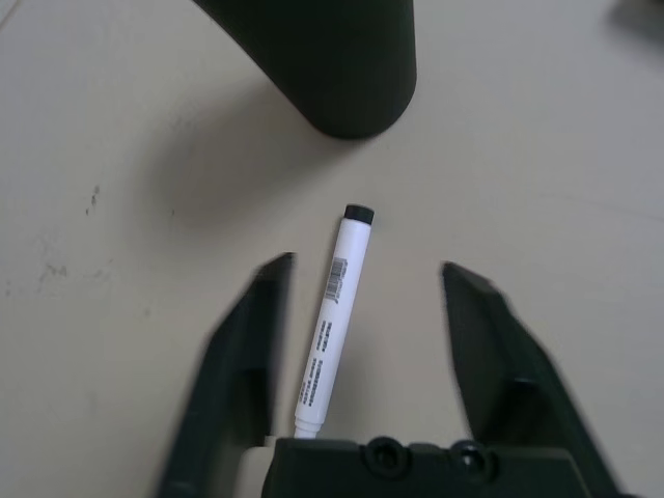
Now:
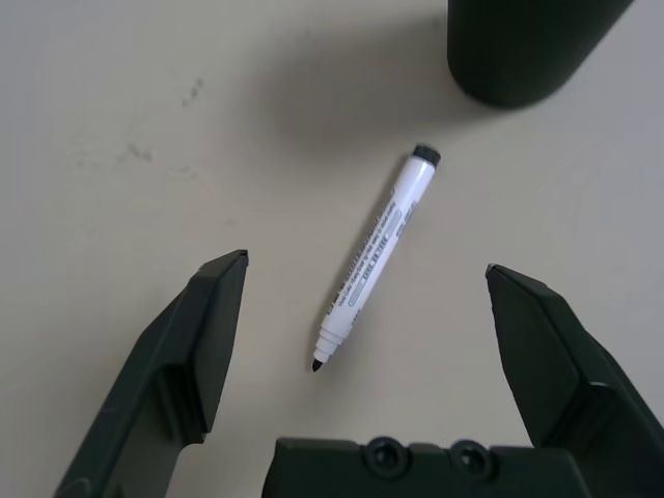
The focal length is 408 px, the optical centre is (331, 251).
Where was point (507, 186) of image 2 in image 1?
[389, 209]
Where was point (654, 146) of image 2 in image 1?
[515, 134]
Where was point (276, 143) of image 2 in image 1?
[172, 227]
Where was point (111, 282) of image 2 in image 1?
[51, 400]
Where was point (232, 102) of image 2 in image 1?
[128, 199]
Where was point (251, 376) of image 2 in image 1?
hidden
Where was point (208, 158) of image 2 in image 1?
[115, 257]
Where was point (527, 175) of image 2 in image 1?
[404, 194]
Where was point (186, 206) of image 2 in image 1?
[104, 309]
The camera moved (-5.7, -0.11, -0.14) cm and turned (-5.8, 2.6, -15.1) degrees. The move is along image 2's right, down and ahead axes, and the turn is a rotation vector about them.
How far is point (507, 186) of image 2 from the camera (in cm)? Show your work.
Match in image 1: (389, 209)
Lens distortion: small
Corrected for the turn = (389, 209) rotated by (5.8, -2.6, 15.1) degrees = (386, 182)
Parallax in x = 386 - 507 = -121 px
Pixels from centre = 386 - 331 = 55 px
Depth = (focal length * move right - pixels from centre * move ahead) / parallax = (408 * (-5.7) - 55 * (-0.14)) / (-121) = (-2325.6 - (-7.7)) / (-121) = -2317.9 / (-121) = 19.2 cm
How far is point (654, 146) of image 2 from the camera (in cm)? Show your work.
Match in image 1: (515, 134)
Lens distortion: small
Corrected for the turn = (515, 134) rotated by (5.8, -2.6, 15.1) degrees = (528, 142)
Parallax in x = 528 - 654 = -126 px
Pixels from centre = 528 - 331 = 197 px
Depth = (focal length * move right - pixels from centre * move ahead) / parallax = (408 * (-5.7) - 197 * (-0.14)) / (-126) = (-2325.6 - (-27.58)) / (-126) = -2298.02 / (-126) = 18.2 cm
